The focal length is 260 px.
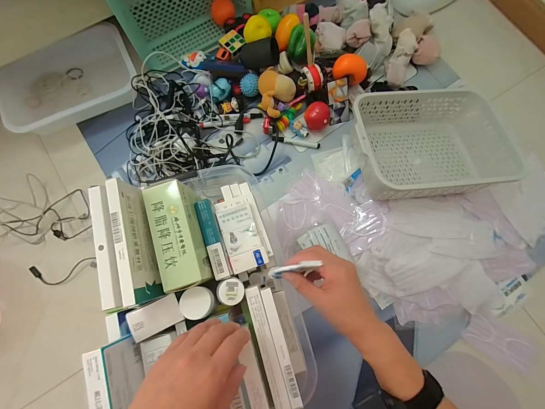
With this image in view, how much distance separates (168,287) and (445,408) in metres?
0.335

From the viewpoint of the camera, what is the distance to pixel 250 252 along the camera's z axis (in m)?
0.397

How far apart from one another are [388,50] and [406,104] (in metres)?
0.208

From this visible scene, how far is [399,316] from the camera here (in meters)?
0.610

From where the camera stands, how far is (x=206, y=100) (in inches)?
28.28

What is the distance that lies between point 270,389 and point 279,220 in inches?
14.93

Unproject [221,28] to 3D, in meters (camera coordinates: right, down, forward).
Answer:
(-0.149, -0.510, 0.758)

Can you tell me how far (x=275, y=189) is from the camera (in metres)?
0.677

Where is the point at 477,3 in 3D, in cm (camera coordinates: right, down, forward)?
(66.4, -65.2, 84.9)

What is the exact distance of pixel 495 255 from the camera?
24.31 inches

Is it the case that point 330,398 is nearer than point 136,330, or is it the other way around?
point 136,330

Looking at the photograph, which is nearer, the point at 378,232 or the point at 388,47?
the point at 378,232

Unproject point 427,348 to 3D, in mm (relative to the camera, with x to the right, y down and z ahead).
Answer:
(354, 330, 599)

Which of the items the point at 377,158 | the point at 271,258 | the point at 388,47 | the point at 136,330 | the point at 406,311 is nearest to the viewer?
the point at 136,330

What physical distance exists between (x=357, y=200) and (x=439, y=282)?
26.1 centimetres

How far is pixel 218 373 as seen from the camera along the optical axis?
0.227m

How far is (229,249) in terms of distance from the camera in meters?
0.400

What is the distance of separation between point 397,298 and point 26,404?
86.1cm

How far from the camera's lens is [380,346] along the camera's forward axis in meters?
0.287

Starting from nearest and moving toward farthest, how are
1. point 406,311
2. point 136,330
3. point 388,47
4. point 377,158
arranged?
point 136,330, point 406,311, point 377,158, point 388,47

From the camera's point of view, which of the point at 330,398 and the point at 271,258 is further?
the point at 330,398

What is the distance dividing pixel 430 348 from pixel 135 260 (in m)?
0.655

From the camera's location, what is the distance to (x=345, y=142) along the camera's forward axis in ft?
2.303
